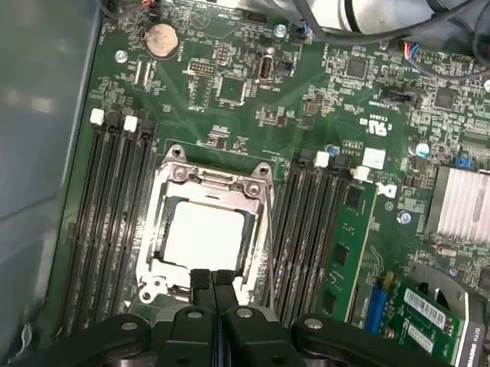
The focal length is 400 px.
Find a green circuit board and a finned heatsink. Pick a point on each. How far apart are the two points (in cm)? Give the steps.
Green circuit board: at (206, 98), depth ≈ 24.9 cm
Finned heatsink: at (470, 208), depth ≈ 23.6 cm
Difference in the image plane ≈ 17.2 cm
Depth difference = 24.9 - 23.6 = 1.3 cm
Straight-line distance = sqrt(difference in the image plane^2 + depth difference^2) = sqrt(17.2^2 + 1.3^2) = 17.2 cm
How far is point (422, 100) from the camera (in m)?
0.245
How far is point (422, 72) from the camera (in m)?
0.246
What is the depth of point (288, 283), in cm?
24.8
